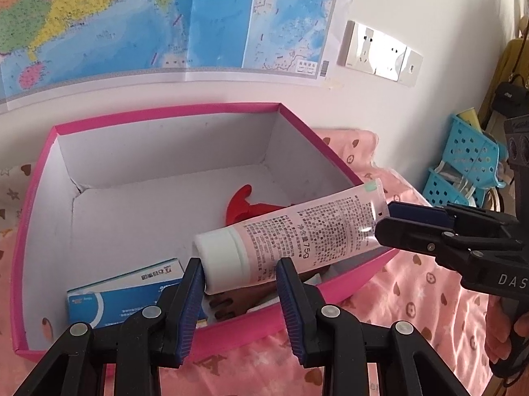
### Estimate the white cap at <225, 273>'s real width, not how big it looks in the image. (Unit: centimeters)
1.9 cm.

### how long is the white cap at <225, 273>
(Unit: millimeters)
31 mm.

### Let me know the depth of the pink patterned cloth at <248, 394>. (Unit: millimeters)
166 mm.

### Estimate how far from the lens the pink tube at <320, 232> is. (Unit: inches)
5.4 in.

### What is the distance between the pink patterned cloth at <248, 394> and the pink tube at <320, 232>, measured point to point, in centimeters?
15.4 cm.

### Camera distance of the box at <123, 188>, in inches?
12.1 in.

